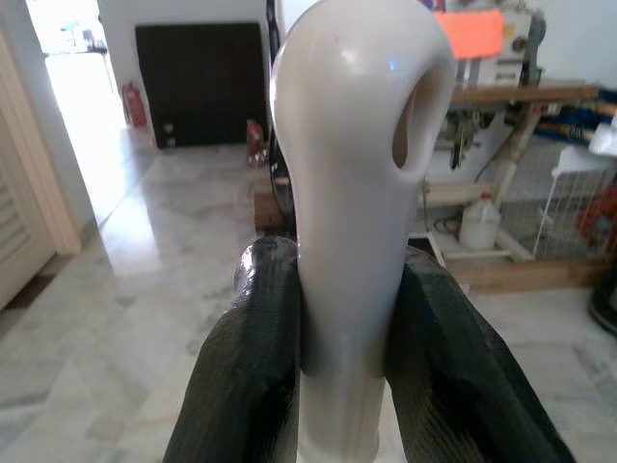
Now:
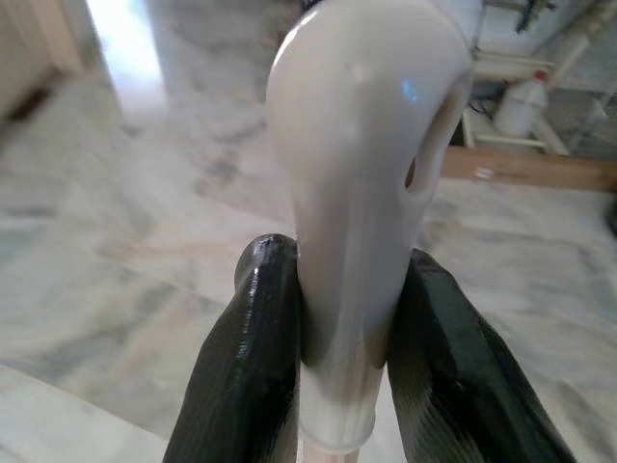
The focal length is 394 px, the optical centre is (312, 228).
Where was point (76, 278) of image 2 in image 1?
out of view
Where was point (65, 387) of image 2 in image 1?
out of view
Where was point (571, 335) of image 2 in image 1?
[595, 447]
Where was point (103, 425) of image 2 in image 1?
out of view
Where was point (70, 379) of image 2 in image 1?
out of view
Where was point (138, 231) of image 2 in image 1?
[131, 402]
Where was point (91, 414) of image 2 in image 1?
out of view
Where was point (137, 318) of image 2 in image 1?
out of view
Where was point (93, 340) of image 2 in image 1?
out of view
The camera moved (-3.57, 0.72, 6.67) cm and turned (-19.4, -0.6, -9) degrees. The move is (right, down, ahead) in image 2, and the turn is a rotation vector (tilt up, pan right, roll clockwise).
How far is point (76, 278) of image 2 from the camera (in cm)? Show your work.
Match in image 1: out of view, so can't triangulate
Depth by eye: about 92.0 cm
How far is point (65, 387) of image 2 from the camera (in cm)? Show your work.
Match in image 1: out of view, so can't triangulate
Depth by eye: about 79.0 cm
